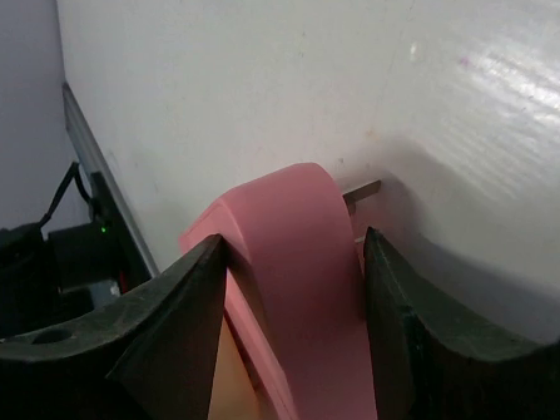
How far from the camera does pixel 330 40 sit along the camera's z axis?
0.15 m

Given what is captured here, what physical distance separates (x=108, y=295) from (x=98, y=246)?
0.401 ft

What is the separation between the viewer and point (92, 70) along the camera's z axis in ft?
1.71

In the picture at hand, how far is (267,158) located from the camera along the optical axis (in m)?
0.21

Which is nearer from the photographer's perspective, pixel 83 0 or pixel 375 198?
pixel 375 198

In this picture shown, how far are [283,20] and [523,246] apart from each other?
0.381ft

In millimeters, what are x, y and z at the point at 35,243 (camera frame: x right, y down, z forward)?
(-223, 30, 467)

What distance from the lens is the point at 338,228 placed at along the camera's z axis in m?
0.13

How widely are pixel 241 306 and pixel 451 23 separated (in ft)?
0.32

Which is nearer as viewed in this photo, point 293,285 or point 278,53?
point 293,285

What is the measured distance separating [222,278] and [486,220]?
7.1 cm

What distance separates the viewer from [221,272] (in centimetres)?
13.5

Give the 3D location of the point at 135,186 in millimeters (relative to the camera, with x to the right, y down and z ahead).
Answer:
(-128, -22, 448)

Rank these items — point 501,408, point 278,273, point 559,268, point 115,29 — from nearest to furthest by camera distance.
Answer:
point 501,408, point 559,268, point 278,273, point 115,29

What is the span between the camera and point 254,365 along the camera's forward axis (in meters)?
0.16

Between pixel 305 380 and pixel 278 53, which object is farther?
pixel 278 53

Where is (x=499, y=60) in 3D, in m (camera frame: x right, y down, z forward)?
(0.048, -0.033, 0.104)

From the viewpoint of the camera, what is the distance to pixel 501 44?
102mm

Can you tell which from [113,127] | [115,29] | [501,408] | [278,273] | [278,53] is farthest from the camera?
[113,127]

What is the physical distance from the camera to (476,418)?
0.177ft

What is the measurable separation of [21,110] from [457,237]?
711 mm

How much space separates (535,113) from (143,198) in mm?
370

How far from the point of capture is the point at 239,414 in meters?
0.17
